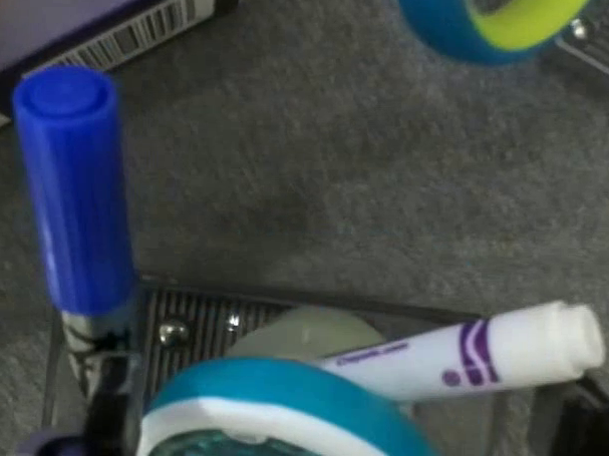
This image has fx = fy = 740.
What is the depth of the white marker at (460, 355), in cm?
14.8
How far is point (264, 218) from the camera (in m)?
0.230
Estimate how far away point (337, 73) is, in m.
0.223
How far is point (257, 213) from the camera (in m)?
0.230
